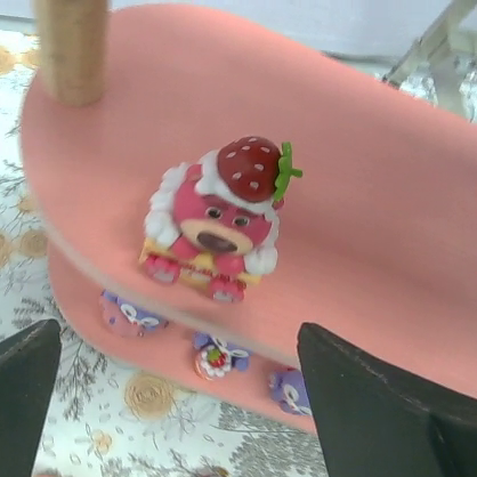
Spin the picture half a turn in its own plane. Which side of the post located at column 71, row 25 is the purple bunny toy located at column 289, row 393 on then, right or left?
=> Left
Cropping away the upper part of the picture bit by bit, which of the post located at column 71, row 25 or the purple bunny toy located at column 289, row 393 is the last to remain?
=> The purple bunny toy
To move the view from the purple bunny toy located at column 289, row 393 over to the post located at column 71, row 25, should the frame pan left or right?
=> Left
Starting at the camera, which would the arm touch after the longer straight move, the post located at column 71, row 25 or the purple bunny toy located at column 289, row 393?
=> The purple bunny toy
